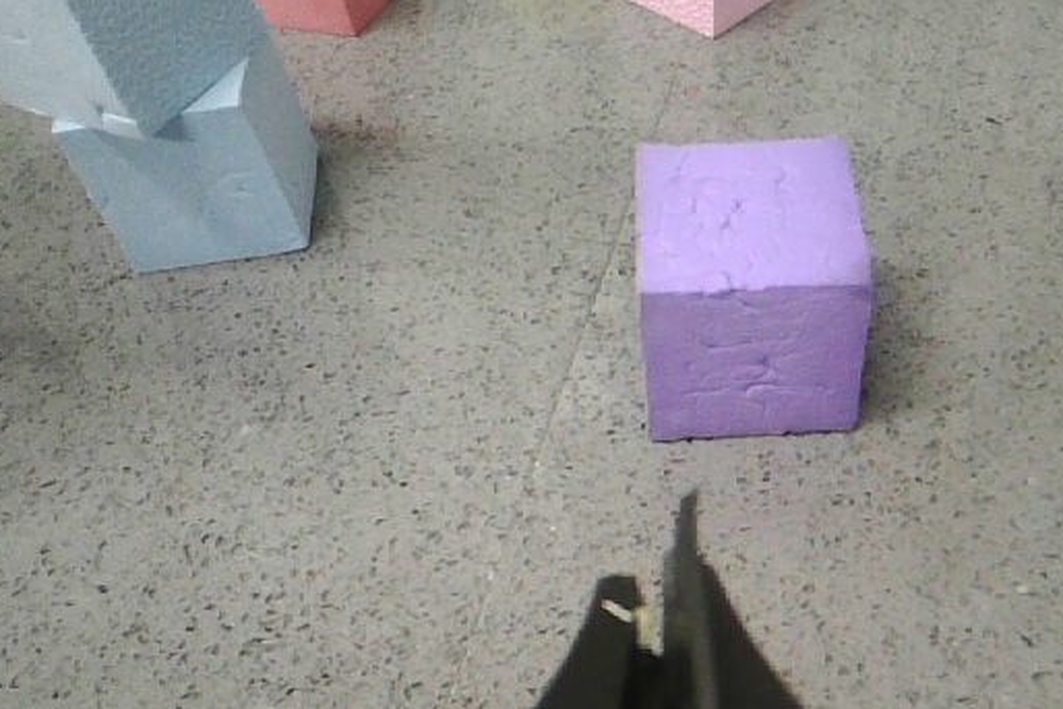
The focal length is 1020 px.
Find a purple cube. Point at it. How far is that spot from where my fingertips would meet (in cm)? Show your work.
Where the fingertips would meet: at (666, 650), depth ≈ 11.7 cm
Purple cube: at (755, 261), depth ≈ 25.3 cm
Forward = object depth − fingertip depth = 25.3 − 11.7 = 13.6 cm
Right of the fingertips ≈ 2.6 cm
Down from the fingertips ≈ -5.9 cm
Total distance = √(forward² + right² + down²) = √(13.6² + 2.6² + (-5.9)²) = 15.1 cm
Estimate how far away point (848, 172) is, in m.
0.273
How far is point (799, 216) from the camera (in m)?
0.262
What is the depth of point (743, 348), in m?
0.262
